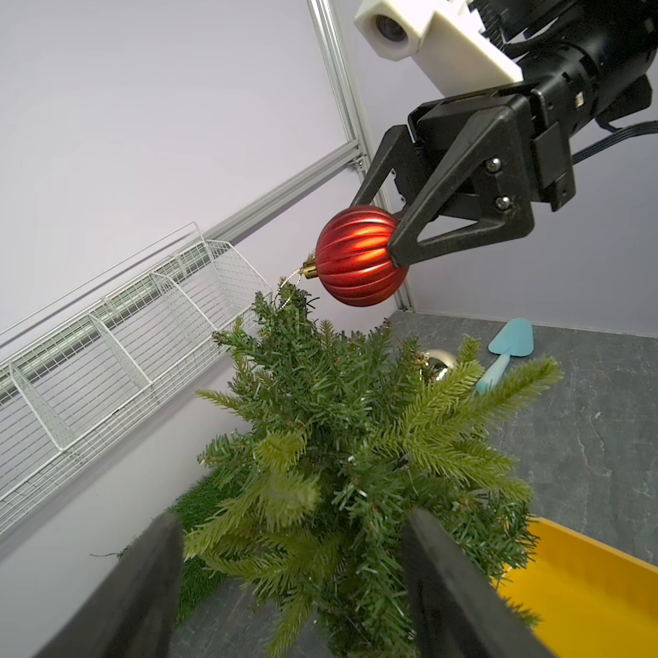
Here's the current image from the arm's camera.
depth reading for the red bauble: 195mm
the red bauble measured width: 40mm
